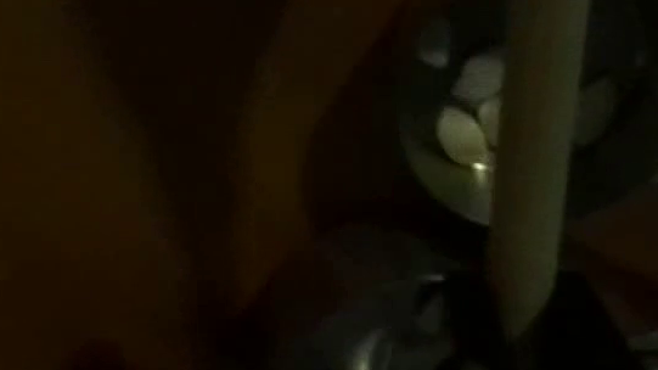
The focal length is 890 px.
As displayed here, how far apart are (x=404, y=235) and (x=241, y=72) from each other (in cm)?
6.3

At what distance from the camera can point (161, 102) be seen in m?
0.25

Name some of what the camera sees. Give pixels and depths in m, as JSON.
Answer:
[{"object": "pale spoon", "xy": [556, 41], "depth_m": 0.128}, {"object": "metal cup", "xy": [625, 157], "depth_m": 0.235}]

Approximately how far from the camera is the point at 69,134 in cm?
25.5

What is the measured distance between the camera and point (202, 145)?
0.26m

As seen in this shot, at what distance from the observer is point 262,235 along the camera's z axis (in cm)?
27.0

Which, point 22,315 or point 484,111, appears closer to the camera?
point 484,111

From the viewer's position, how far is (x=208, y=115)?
25.3 centimetres

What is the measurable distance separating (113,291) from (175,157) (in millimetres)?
51

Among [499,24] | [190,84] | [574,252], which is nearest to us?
[499,24]

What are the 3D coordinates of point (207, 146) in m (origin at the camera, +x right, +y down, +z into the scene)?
(-0.035, -0.011, 0.257)

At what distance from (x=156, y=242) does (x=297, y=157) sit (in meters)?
0.05

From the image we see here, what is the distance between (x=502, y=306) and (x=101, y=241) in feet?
0.49

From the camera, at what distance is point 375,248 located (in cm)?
23.8

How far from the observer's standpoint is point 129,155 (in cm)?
25.8

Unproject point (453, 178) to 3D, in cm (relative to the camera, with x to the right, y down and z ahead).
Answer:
(3.2, -0.2, 22.9)

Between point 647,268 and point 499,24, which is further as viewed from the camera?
point 647,268

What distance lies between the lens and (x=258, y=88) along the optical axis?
0.817 ft
